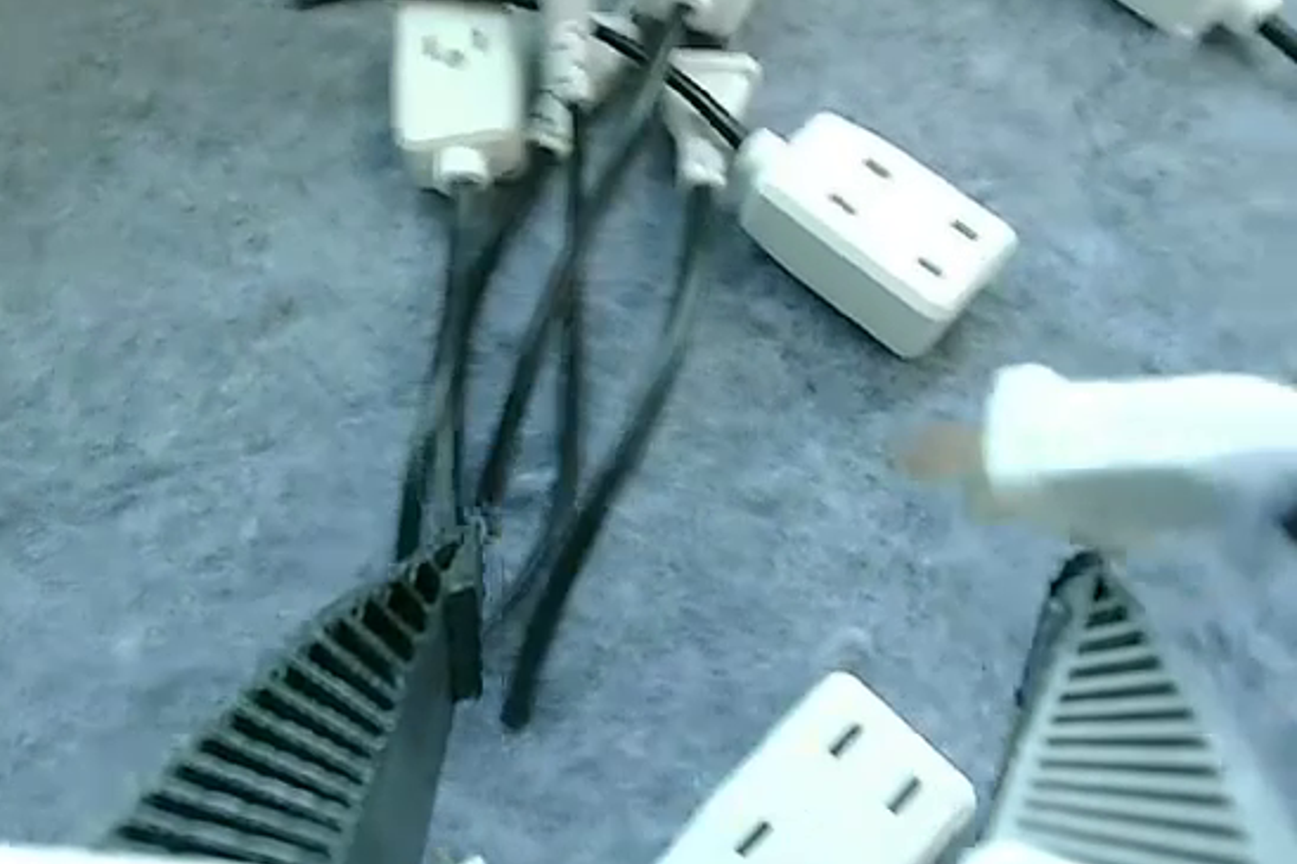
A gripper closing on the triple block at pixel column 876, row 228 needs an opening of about 1.2 inches.
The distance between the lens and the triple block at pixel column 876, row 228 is 8.1 inches.
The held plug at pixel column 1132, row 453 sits 3.6 inches from the camera.
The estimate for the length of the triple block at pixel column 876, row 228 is 2.1 inches.
